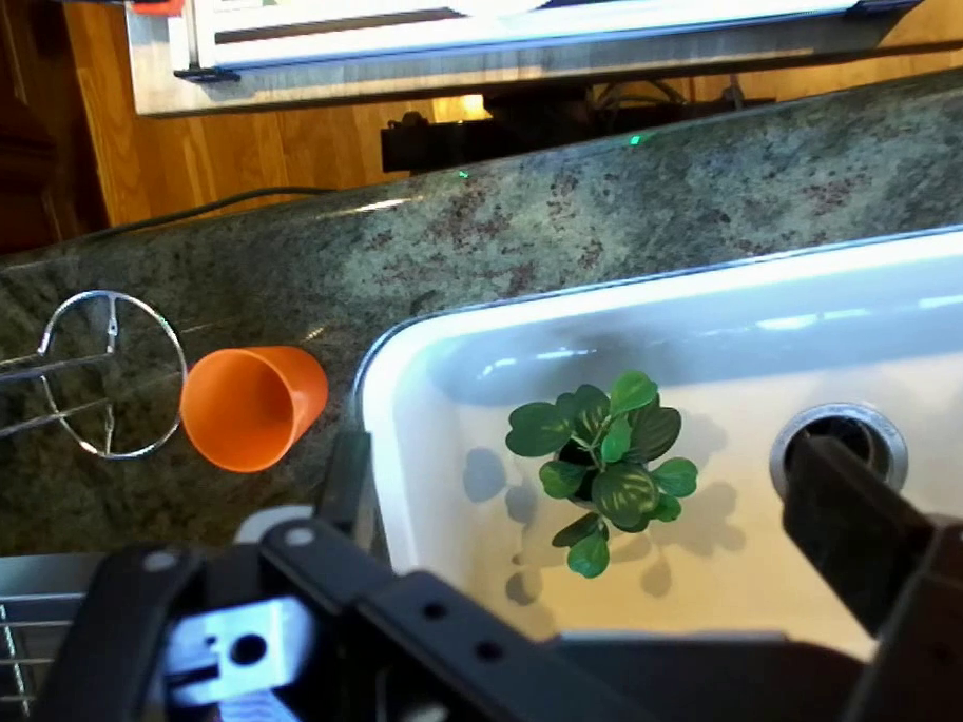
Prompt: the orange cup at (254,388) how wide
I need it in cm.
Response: 8.8

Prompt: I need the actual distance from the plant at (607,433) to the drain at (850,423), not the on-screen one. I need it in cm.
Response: 26.4

